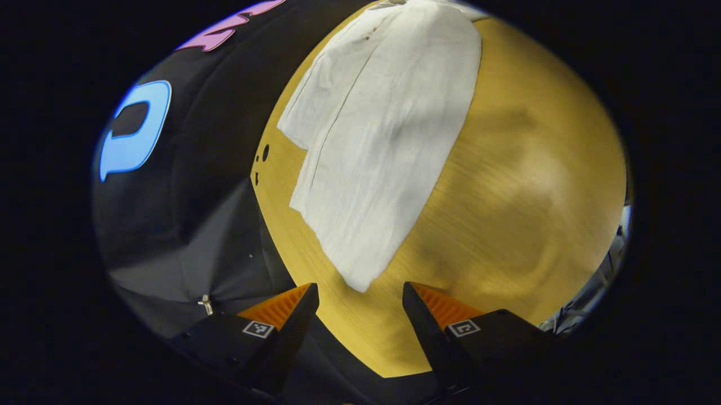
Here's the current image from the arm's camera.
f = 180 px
- the point at (422, 113) distance to camera: 135 mm
- real distance the point at (279, 89) to the point at (429, 197): 591 mm
- nearer of the point at (279, 89) and the point at (429, 197): the point at (429, 197)
- farther object (the point at (215, 133) | the point at (356, 328)): the point at (215, 133)
- viewer distance to the point at (223, 167): 444 mm
- camera-to-point at (248, 268) distance: 522 mm
